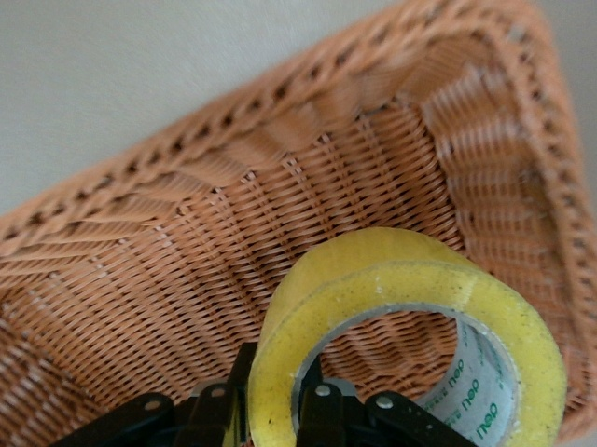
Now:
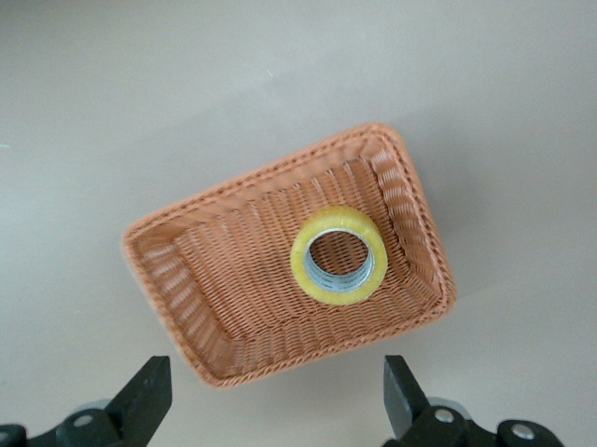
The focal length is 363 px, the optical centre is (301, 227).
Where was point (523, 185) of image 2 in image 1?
out of view
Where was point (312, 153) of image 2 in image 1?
[281, 93]
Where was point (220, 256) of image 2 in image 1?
[110, 332]
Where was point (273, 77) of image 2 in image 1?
out of view
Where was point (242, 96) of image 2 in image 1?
out of view
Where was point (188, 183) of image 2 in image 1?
[3, 190]
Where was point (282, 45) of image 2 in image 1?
out of view
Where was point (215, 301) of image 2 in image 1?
hidden
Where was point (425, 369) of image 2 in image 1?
out of view
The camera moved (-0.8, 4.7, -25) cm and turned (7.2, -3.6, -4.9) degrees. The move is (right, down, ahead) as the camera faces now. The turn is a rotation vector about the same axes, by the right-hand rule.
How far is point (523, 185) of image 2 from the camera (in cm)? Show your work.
Same point in image 1: out of view, so can't triangulate
Depth by eye ≈ 43.4 cm
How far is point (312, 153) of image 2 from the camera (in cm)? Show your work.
Same point in image 1: (281, 93)
Lens distortion: small
With the camera's turn undone = (281, 93) rotated by (-7.2, 3.6, 4.9) degrees = (313, 143)
Shift in y = 143 - 153 = -10 px
Pixels from centre = 143 - 227 = -84 px
Depth = (focal length * move down - pixels from centre * move ahead) / shift = (363 * 4.7 - (-84) * (-25)) / (-10) = (1706.1 - 2100) / (-10) = -393.9 / (-10) = 39.4 cm
